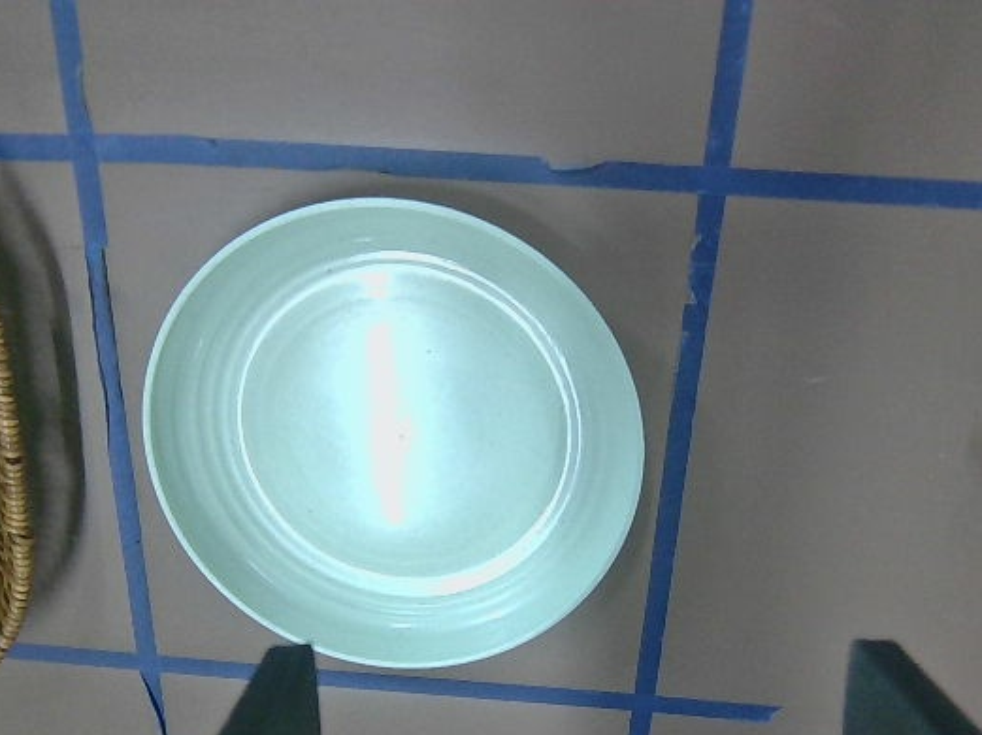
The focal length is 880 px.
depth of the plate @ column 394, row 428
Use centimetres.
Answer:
36 centimetres
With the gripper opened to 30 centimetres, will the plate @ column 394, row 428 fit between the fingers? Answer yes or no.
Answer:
yes
